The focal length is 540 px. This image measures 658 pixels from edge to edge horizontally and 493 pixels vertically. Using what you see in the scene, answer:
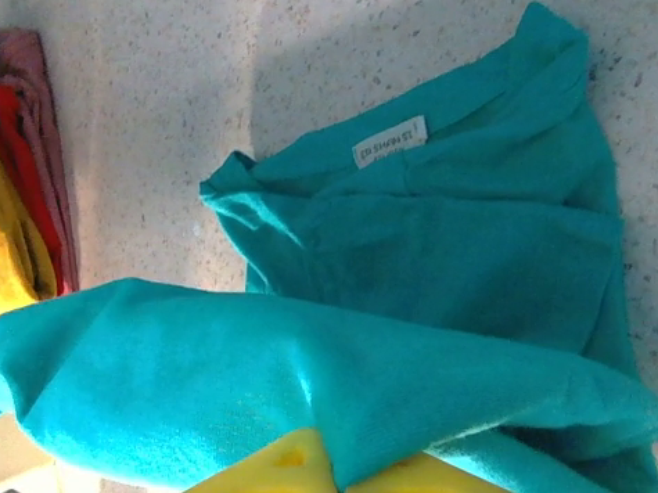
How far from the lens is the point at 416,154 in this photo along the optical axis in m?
0.237

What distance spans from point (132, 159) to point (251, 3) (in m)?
0.158

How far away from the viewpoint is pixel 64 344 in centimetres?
16.6

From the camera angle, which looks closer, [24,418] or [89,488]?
[24,418]

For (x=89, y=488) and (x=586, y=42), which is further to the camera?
(x=89, y=488)

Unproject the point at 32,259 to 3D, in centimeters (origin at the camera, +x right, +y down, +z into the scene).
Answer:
(-24.8, 1.1, 45.5)

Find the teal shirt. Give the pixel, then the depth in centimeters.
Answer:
(445, 255), 22.7 centimeters

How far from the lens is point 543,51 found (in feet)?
0.662

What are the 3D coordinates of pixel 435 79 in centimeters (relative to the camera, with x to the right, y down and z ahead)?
(4.7, -7.4, 24.1)

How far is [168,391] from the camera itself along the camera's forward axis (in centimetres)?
13.1

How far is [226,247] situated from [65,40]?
0.248 meters

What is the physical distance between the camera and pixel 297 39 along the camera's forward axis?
0.292 metres

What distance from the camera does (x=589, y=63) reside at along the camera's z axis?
0.203m

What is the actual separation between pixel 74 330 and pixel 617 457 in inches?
7.31

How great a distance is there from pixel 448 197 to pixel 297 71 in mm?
119

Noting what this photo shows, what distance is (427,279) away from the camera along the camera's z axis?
9.18 inches

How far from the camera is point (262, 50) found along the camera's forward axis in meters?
0.309

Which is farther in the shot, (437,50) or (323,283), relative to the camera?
(323,283)
